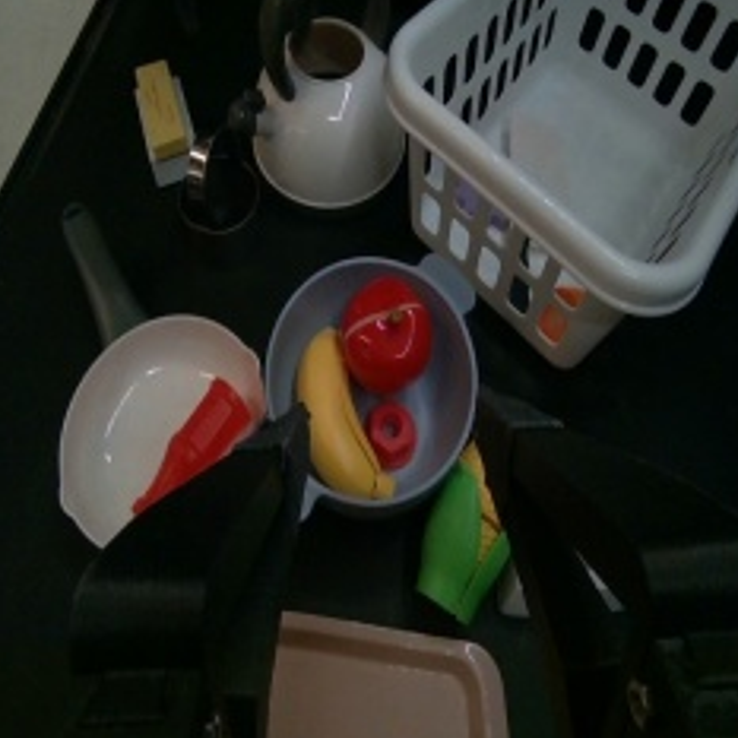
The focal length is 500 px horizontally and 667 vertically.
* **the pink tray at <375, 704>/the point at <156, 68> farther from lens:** The point at <156, 68>.
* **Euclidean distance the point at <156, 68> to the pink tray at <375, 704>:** 417 millimeters.
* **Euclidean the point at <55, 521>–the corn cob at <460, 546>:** 240 millimeters.
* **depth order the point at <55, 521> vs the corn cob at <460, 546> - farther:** The point at <55, 521>.
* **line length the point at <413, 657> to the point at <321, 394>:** 120 millimeters.
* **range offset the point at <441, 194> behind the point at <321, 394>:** 49 millimeters.
